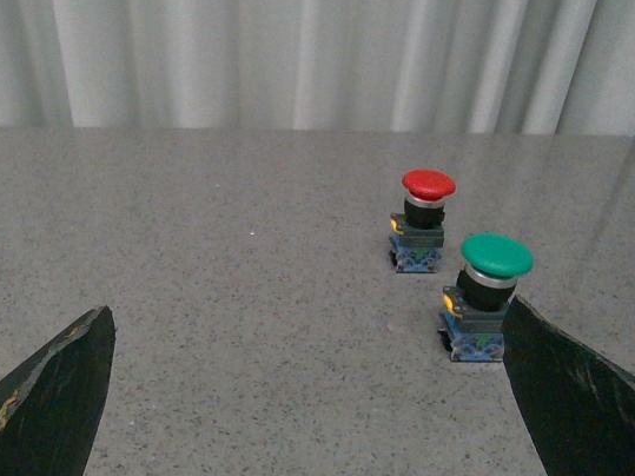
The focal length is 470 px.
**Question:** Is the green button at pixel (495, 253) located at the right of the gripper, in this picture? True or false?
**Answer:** True

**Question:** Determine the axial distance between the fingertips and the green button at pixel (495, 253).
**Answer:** 14 centimeters

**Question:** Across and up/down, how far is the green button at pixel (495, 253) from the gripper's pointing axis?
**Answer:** Right by 13 centimeters and down by 8 centimeters

